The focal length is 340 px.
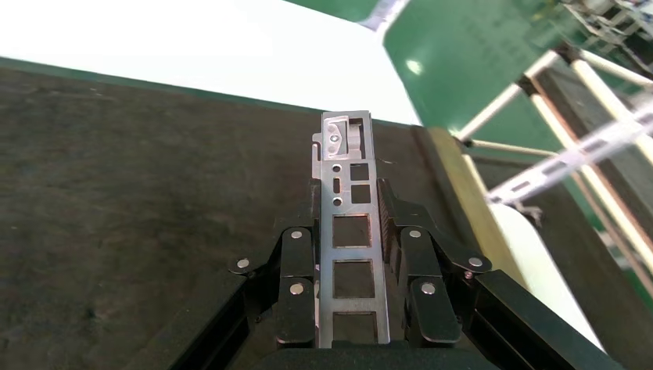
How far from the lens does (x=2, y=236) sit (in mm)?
170

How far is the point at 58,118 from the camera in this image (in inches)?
8.36

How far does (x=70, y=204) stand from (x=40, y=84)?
0.291 feet

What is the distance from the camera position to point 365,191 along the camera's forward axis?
16.2 centimetres

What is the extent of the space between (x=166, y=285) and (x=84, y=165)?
9.0cm

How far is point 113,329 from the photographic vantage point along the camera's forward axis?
171 mm

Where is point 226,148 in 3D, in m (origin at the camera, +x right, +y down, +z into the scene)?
(-0.076, -0.028, 0.260)

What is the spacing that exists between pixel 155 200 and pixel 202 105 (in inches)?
3.61

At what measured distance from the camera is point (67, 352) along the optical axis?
15.9 cm

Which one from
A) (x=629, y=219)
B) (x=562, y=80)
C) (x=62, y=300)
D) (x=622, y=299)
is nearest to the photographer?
(x=62, y=300)

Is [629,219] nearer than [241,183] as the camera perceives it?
No

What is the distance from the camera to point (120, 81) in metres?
0.245

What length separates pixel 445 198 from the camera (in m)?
0.353

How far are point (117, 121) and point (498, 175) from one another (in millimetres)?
1332

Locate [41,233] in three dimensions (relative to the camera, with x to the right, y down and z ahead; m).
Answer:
(-0.150, 0.025, 0.178)

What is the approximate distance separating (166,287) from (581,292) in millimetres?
1423

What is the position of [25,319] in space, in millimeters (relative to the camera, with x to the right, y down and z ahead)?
(-141, 63, 158)

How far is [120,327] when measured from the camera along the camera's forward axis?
0.568ft

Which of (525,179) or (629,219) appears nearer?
(525,179)

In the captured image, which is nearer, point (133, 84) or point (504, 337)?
point (504, 337)

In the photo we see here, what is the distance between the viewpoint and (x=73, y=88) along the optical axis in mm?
228

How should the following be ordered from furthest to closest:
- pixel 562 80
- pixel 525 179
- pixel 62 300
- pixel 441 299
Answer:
1. pixel 562 80
2. pixel 525 179
3. pixel 62 300
4. pixel 441 299

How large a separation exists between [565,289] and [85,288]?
536mm
